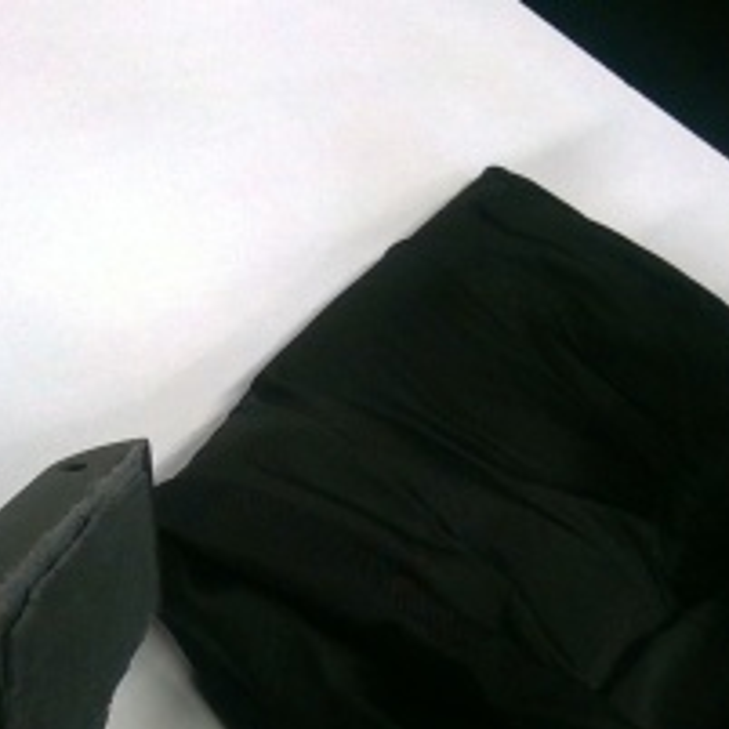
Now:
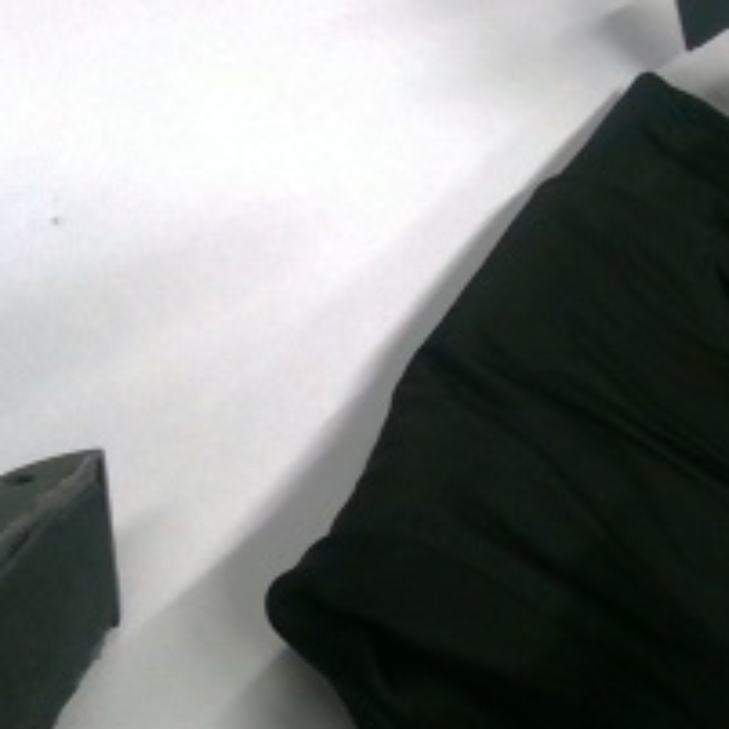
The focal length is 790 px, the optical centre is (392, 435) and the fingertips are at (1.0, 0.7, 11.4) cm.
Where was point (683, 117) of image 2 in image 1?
[520, 200]
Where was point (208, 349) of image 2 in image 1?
[94, 381]
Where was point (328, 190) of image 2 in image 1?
[209, 260]
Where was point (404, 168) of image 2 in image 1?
[276, 242]
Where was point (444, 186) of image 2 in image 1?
[310, 256]
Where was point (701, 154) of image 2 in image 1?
[533, 228]
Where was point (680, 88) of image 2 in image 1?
[524, 177]
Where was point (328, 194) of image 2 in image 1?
[209, 263]
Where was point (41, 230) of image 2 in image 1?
out of view
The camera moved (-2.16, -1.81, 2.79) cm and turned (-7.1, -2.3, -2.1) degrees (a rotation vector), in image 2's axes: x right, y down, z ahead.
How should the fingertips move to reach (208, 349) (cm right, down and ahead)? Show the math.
Same point in image 1: (94, 381)
Lens distortion: small
With the camera's turn undone = (94, 381) rotated by (7.1, 2.3, 2.1) degrees = (129, 272)
Parallax in x = 129 - 208 = -79 px
Pixels from centre = 129 - 392 = -263 px
Depth = (focal length * move right - pixels from centre * move ahead) / parallax = (790 * (-2.16) - (-263) * 2.79) / (-79) = (-1706.4 - (-733.77)) / (-79) = -972.63 / (-79) = 12.3 cm
Right of the camera = (x - centre x) * depth / focal length = (208 - 392) * 12.3 / 790 = -2.9 cm
Down from the camera = (y - centre y) * depth / focal length = (349 - 435) * 12.3 / 790 = -1.3 cm
Offset = (right, down, depth) - fingertips = (-2.9, -1.3, 12.3) - (1.0, 0.7, 11.4) = (-3.9, -2.0, 0.9) cm
Between the fingers? no
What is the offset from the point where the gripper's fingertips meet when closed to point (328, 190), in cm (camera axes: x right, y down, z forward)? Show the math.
Same point in image 1: (209, 260)
Lens distortion: small
With the camera's turn undone = (209, 260) rotated by (7.1, 2.3, 2.1) degrees = (245, 150)
Parallax in x = 245 - 328 = -83 px
Pixels from centre = 245 - 392 = -147 px
Depth = (focal length * move right - pixels from centre * move ahead) / parallax = (790 * (-2.16) - (-147) * 2.79) / (-83) = (-1706.4 - (-410.13)) / (-83) = -1296.27 / (-83) = 15.6 cm
Right of the camera = (x - centre x) * depth / focal length = (328 - 392) * 15.6 / 790 = -1.3 cm
Down from the camera = (y - centre y) * depth / focal length = (190 - 435) * 15.6 / 790 = -4.8 cm
Offset = (right, down, depth) - fingertips = (-1.3, -4.8, 15.6) - (1.0, 0.7, 11.4) = (-2.3, -5.5, 4.2) cm
Between the fingers? no
